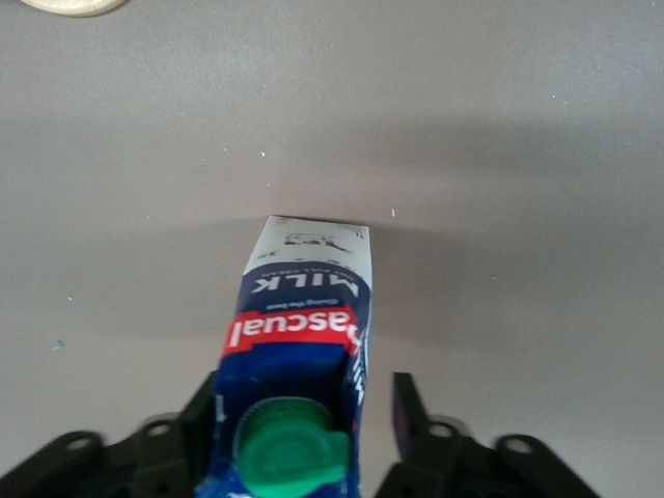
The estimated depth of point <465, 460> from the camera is 10.5 centimetres.
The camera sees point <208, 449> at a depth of 13.1 centimetres.
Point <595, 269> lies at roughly 30.7 centimetres from the camera.
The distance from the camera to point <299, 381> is 12.7 centimetres.
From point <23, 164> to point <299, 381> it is 29.5 centimetres.
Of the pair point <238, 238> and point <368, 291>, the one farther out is point <238, 238>.
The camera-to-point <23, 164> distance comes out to 29.4 centimetres.
